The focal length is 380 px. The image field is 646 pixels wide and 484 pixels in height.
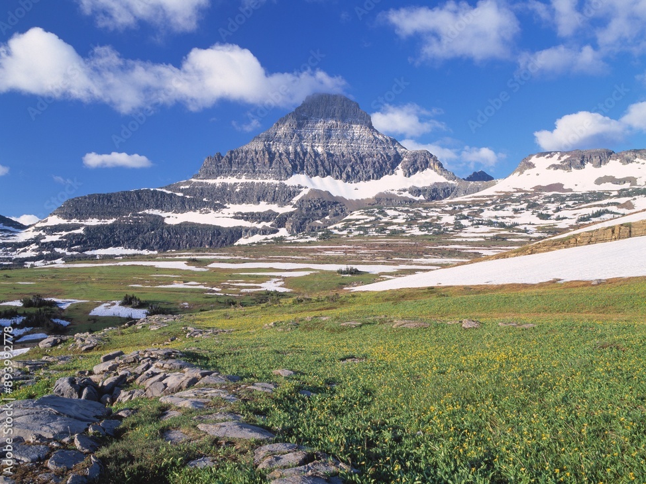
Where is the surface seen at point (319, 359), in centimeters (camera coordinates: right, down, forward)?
(-20, 729, 2338)

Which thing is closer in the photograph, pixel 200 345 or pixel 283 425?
pixel 283 425

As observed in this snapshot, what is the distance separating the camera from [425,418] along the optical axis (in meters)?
12.5

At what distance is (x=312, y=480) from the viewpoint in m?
8.28

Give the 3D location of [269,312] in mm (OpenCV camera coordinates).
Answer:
(-8972, 11933, 63590)

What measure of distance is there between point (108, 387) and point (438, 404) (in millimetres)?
14469

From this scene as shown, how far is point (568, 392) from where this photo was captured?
44.0ft

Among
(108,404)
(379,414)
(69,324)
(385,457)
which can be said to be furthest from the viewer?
(69,324)

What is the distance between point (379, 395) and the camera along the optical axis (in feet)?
50.4

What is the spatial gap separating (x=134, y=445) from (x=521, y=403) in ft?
40.2

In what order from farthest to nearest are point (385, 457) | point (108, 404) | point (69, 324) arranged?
point (69, 324) → point (108, 404) → point (385, 457)

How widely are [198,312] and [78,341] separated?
104 ft

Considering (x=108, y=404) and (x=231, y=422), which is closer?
(x=231, y=422)

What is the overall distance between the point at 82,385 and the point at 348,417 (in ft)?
39.5

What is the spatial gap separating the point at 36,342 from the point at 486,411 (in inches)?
2547

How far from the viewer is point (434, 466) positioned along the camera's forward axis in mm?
9598

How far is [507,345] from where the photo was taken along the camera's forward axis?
2244 cm

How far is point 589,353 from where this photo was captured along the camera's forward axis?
1842 cm

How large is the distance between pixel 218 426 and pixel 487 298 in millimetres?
42719

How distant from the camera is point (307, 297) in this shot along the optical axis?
76.8 metres

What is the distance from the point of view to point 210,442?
10336 mm

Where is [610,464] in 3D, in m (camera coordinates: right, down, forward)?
(6.73, 5.22, 8.85)

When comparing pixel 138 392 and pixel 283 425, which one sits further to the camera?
pixel 138 392
